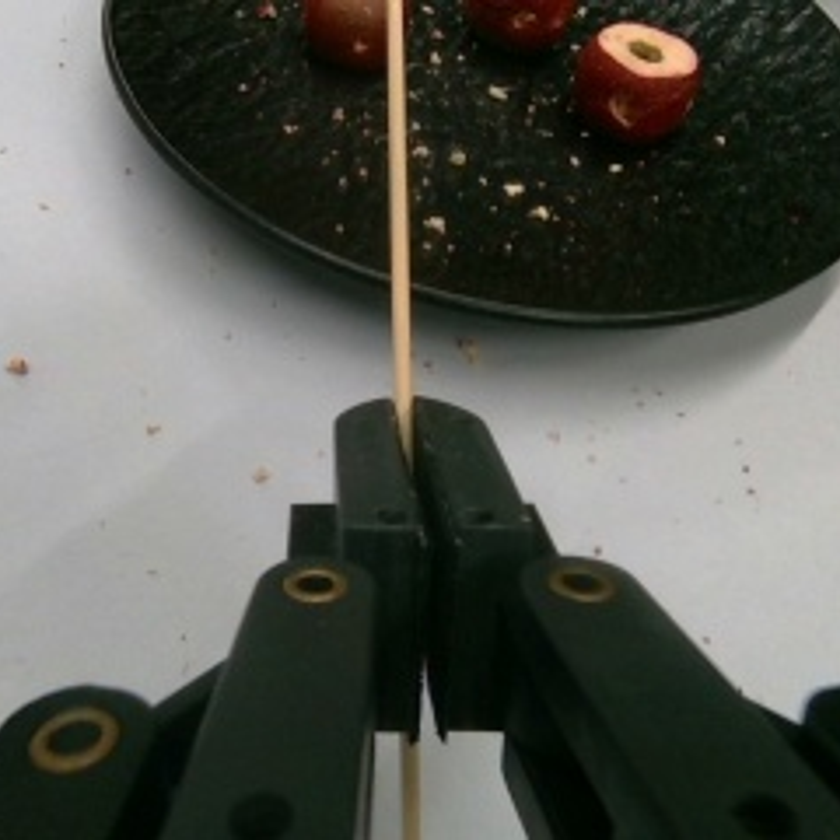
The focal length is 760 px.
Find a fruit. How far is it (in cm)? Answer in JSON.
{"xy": [638, 75], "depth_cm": 18.8}
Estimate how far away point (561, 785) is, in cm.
6.7
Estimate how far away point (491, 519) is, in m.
0.08
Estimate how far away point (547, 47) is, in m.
0.23
